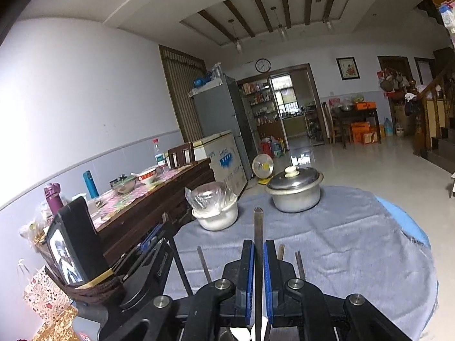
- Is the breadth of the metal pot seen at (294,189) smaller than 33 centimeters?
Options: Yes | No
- Yes
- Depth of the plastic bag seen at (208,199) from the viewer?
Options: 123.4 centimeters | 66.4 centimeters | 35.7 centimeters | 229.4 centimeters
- 66.4 centimeters
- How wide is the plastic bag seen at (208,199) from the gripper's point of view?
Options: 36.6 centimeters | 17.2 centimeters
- 17.2 centimeters
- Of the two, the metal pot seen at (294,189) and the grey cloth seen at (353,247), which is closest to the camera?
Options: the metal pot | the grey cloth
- the grey cloth
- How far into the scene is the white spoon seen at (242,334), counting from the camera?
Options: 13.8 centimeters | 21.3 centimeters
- 21.3 centimeters
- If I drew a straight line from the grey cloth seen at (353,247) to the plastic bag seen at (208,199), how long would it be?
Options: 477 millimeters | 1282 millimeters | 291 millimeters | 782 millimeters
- 477 millimeters
